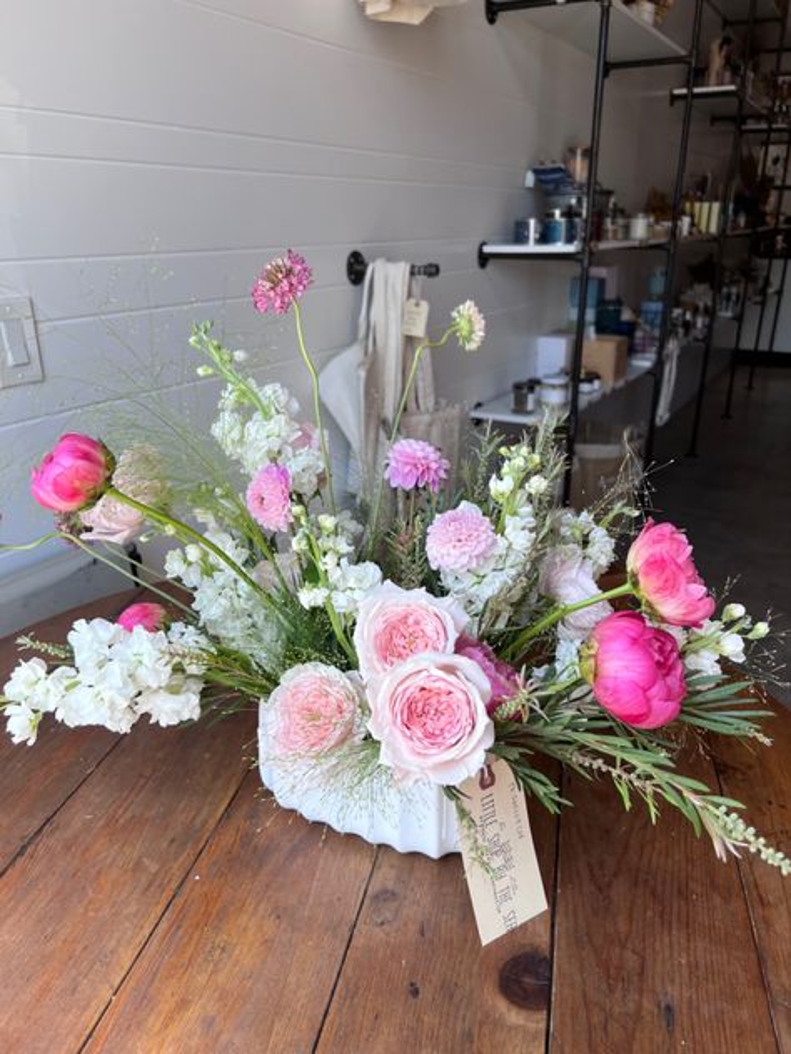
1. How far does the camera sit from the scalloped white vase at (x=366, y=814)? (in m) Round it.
0.93 m
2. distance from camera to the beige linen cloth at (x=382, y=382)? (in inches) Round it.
82 in
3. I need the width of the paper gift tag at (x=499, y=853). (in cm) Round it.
6 cm
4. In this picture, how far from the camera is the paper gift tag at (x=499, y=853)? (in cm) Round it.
88 cm
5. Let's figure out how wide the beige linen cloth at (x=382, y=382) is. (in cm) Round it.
26 cm
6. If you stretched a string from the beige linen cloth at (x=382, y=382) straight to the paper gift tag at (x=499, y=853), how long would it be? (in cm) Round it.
131 cm
